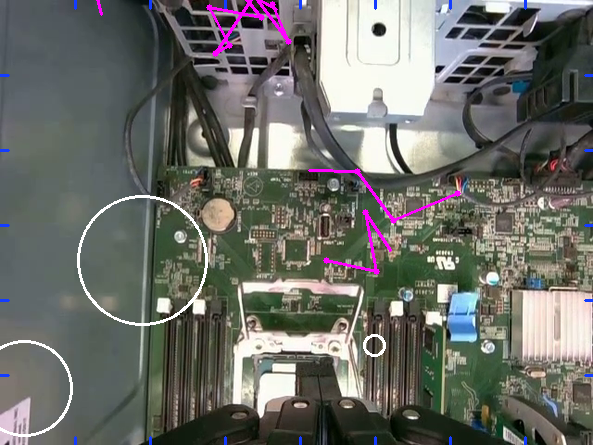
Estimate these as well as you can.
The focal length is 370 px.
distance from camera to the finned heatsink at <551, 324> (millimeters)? 222 millimetres.
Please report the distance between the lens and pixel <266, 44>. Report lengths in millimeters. 202 millimetres.
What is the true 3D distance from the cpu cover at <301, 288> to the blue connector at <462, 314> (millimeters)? 101 millimetres.
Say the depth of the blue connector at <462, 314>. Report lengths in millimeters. 226 millimetres.
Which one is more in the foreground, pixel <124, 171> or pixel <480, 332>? Pixel <124, 171>.
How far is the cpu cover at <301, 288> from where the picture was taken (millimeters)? 229 millimetres.
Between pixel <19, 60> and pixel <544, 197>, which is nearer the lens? Pixel <19, 60>.
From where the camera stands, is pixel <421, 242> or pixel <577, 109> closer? Pixel <577, 109>.
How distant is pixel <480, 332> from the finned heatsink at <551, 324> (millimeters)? 41 millimetres.
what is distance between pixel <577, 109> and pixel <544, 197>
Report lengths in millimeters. 80 millimetres.
